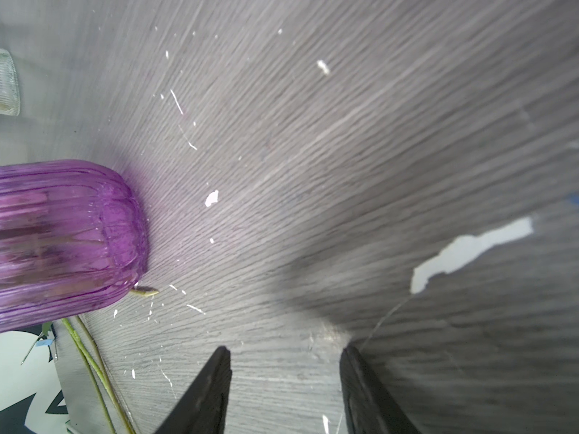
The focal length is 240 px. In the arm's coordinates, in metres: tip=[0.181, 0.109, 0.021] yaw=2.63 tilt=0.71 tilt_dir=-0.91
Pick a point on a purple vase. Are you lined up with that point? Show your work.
Purple vase: pixel (53, 245)
Spot straight below the gripper: (308, 335)
Offset right in the image ≈ -0.144 m
Offset up in the image ≈ 0.026 m
Image right, in the arm's axes = (cos(yaw), sin(yaw)) = (cos(2.63), sin(2.63)) = (-0.872, 0.490)
Image up, in the arm's axes = (-sin(yaw), cos(yaw)) = (-0.490, -0.872)
Move = offset right * image right + offset up * image up = -0.144 * (-0.872, 0.490) + 0.026 * (-0.490, -0.872) = (0.113, -0.093) m
New position = tip + move = (0.181, 0.109) + (0.113, -0.093) = (0.294, 0.016) m
Length of the move = sqrt(0.113^2 + (-0.093)^2) = 0.146 m
Lined up (within 0.02 m)? 0.146 >= 0.02, so no
